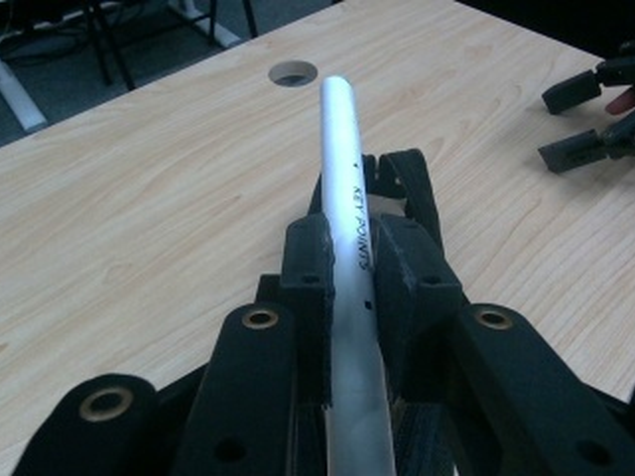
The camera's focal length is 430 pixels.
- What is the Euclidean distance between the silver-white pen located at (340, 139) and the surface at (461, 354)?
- About 10.3 cm
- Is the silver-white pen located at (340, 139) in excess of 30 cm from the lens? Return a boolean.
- False
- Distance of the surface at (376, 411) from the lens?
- About 8.8 cm
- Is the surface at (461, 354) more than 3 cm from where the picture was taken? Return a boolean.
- True
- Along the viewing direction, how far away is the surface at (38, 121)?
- About 134.2 cm
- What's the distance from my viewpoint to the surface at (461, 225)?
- About 30.8 cm
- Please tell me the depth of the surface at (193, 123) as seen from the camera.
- About 38.6 cm
